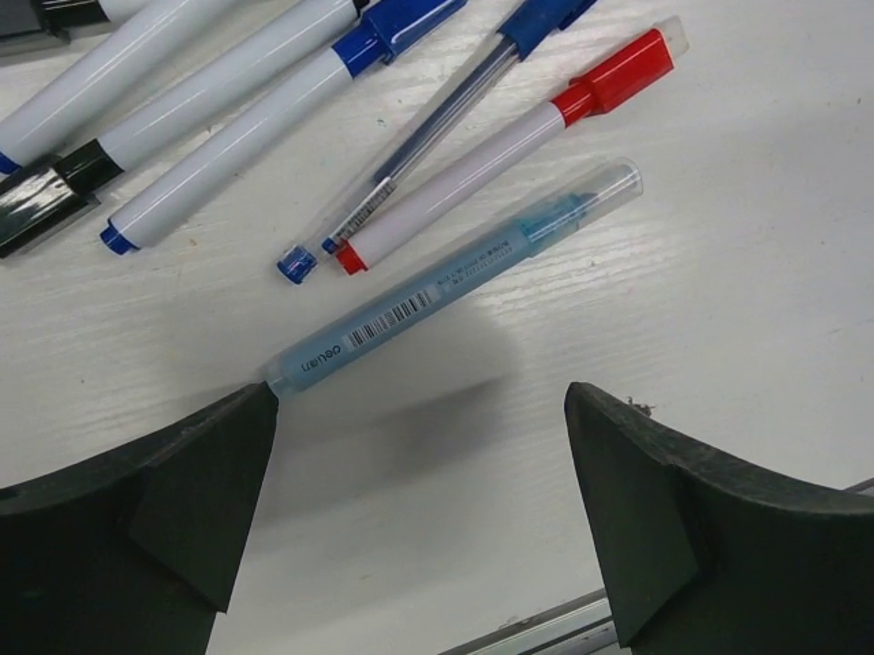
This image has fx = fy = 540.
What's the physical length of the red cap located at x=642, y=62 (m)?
0.033 m

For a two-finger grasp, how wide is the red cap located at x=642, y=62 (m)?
0.012 m

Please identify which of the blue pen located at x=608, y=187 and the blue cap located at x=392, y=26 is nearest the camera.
The blue cap

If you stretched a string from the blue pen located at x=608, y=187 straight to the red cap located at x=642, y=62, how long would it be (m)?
0.035 m

